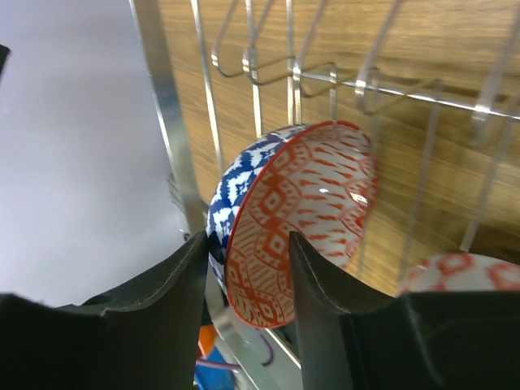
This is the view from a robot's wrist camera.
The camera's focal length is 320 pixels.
**Question:** In this photo, is the pink-patterned bowl located at (313,190) on the right or the left side of the gripper?
**Answer:** right

**Question:** If the gripper's fingertips can go 1.8 centimetres, is the blue-patterned bowl located at (237,179) close enough to reach in a straight line? Yes or no?
**Answer:** no

**Question:** Suppose the gripper extends 6 centimetres forward. Do the fingertips end up beyond the point level with the pink-patterned bowl located at (313,190)? Yes or no?
**Answer:** yes

